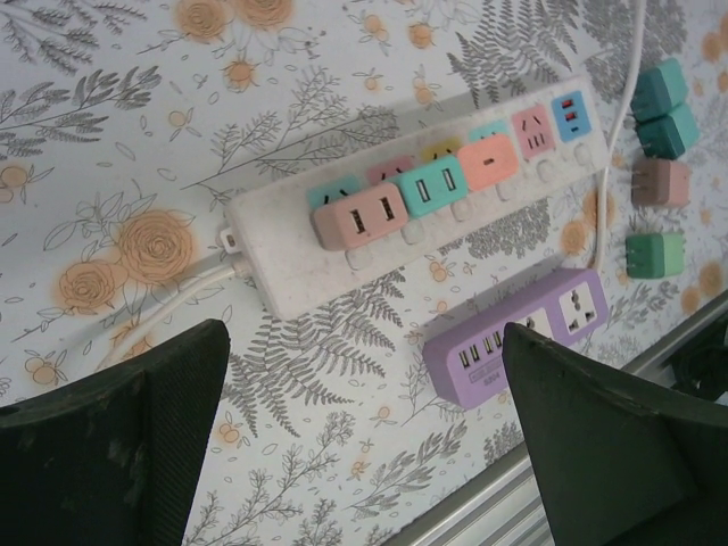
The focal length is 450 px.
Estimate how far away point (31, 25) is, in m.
0.236
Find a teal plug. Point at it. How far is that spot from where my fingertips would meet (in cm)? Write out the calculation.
Where the fingertips would meet: pixel (363, 330), depth ≈ 14.9 cm
Teal plug: pixel (661, 90), depth ≈ 39.3 cm
Ahead = object depth − fingertip depth = 39.3 − 14.9 = 24.4 cm
Right of the fingertips ≈ 26.8 cm
Down from the fingertips ≈ -18.2 cm
Distance = √(ahead² + right² + down²) = √(24.4² + 26.8² + (-18.2)²) = 40.6 cm
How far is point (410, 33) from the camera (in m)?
0.324
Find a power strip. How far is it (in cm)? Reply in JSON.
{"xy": [299, 275], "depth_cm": 26.4}
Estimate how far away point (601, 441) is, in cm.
8.5
